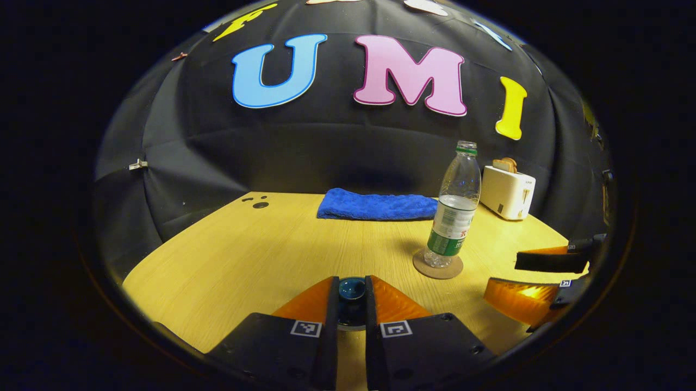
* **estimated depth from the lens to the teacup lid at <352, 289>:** 11.8 centimeters
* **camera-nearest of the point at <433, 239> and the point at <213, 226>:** the point at <433, 239>
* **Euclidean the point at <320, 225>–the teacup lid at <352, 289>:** 30.5 centimeters
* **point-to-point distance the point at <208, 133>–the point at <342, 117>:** 52.6 centimeters
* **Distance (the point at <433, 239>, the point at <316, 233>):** 24.7 centimeters
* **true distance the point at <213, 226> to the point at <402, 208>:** 53.9 centimeters
